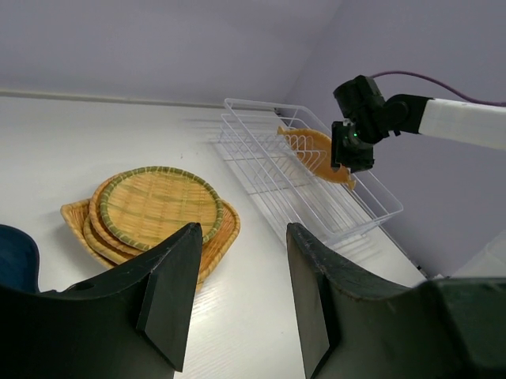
Q1. lateral offset of the large rounded-square woven plate seen at (146, 203) from the end effector's fingertips.
A1. 0.159 m left or so.

Q2. How far should the end effector advance along its axis to be level with the dark blue dish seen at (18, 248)?
A2. Approximately 0.102 m.

Q3. How far away does the large rounded-square woven plate seen at (146, 203) sit from the point where this was shot?
A3. Its depth is about 0.471 m.

